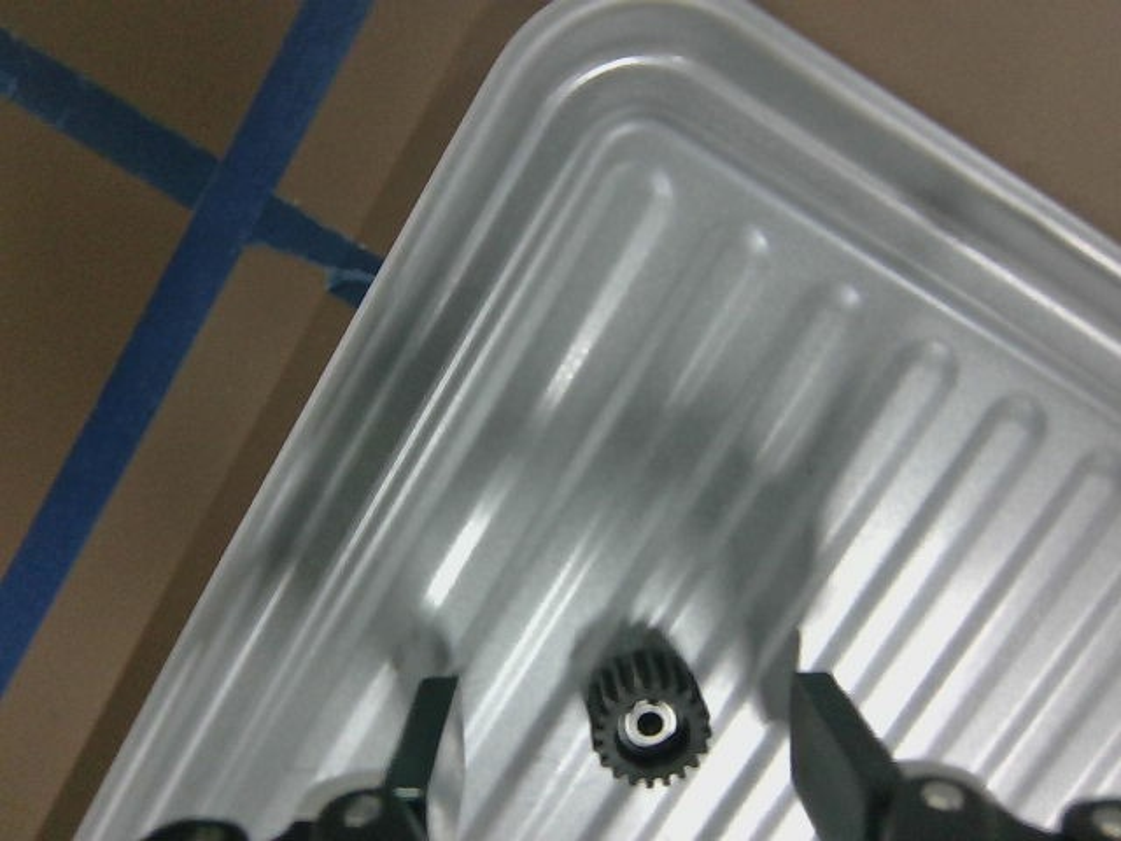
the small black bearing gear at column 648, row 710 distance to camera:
14.6 cm.
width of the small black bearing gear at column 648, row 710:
2.0 cm.
